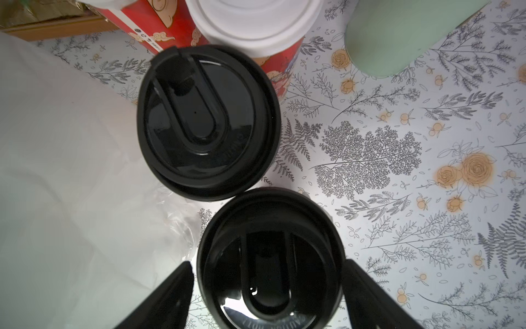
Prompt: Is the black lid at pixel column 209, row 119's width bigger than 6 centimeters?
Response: yes

